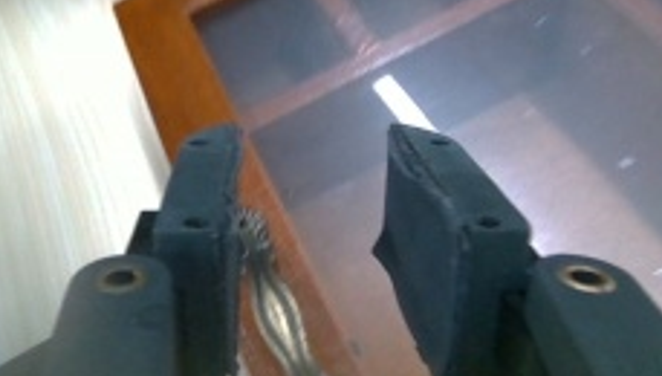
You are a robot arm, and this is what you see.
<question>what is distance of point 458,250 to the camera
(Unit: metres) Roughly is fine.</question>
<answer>0.08 m</answer>
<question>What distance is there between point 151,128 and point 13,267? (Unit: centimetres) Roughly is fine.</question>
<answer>8 cm</answer>
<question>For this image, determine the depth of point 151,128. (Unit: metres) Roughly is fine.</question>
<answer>0.26 m</answer>
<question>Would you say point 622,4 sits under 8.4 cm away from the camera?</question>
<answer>no</answer>
